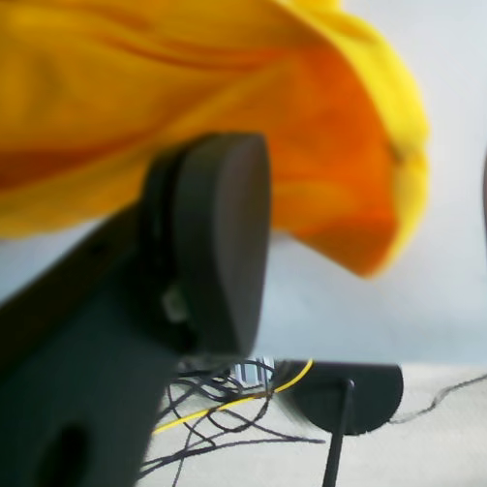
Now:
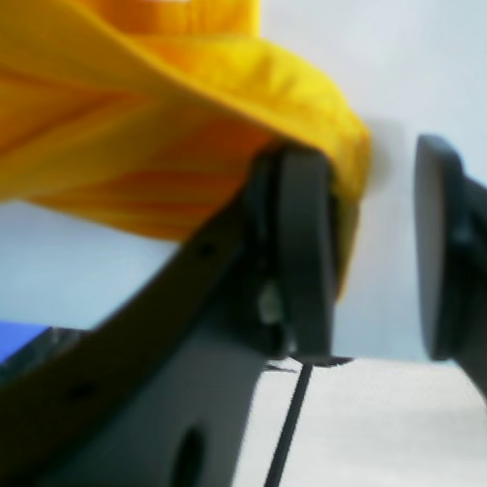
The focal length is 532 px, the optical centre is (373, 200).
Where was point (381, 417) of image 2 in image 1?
[416, 485]
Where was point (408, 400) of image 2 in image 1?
[441, 463]
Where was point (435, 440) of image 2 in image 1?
out of view
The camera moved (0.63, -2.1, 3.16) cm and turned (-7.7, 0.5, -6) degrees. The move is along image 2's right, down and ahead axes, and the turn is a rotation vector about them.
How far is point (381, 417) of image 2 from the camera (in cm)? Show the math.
Match in image 1: (416, 485)
Lens distortion: small
Without the rotation = (416, 485) rotated by (7.7, -0.5, 6) degrees = (384, 401)
Parallax in y = 401 - 417 = -16 px
Pixels from centre = 401 - 200 = 201 px
Depth = (focal length × move down - pixels from centre × move ahead) / parallax = (532 × (-2.1) - 201 × 3.16) / (-16) = (-1117.2 - 635.16) / (-16) = -1752.36 / (-16) = 109.5 cm
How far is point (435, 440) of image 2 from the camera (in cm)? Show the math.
Match in image 1: out of view, so can't triangulate
Depth by eye ≈ 113.7 cm
